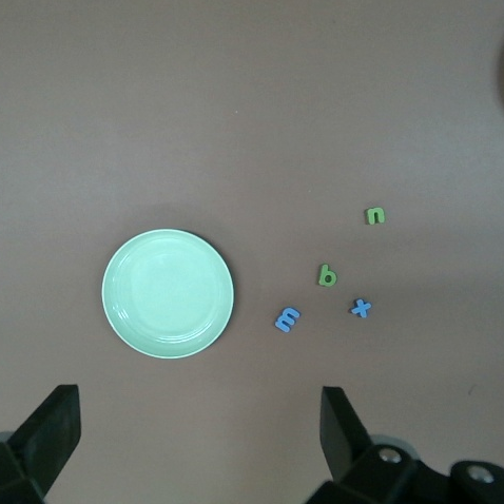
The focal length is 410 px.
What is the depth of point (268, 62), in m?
0.59
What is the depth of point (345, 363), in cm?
64.6
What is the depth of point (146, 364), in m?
0.66
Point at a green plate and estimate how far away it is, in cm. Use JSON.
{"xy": [168, 293], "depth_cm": 63.7}
